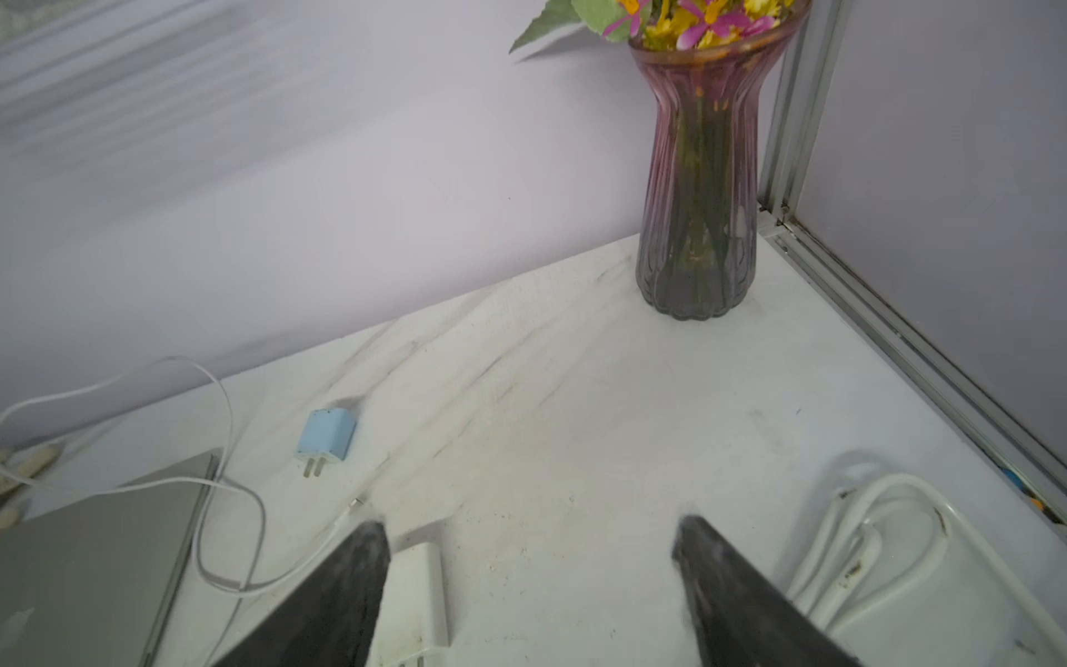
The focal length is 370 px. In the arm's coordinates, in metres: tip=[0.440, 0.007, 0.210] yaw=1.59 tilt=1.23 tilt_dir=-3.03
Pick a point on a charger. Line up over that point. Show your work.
Charger: pixel (415, 595)
Where the gripper would land: (607, 637)
Offset right in the image ≈ -0.131 m
Offset up in the image ≈ 0.025 m
Image right, in the arm's axes = (cos(yaw), sin(yaw)) = (cos(1.59), sin(1.59)) = (-0.019, 1.000)
Image up, in the arm's axes = (-sin(yaw), cos(yaw)) = (-1.000, -0.019)
Move = offset right * image right + offset up * image up = -0.131 * (-0.019, 1.000) + 0.025 * (-1.000, -0.019) = (-0.023, -0.131) m
New position = tip + move = (0.440, 0.007) + (-0.023, -0.131) = (0.417, -0.124) m
Distance to move = sqrt((-0.023)^2 + (-0.131)^2) = 0.133 m
Lined up before the move (within 0.02 m)? 0.133 >= 0.02, so no
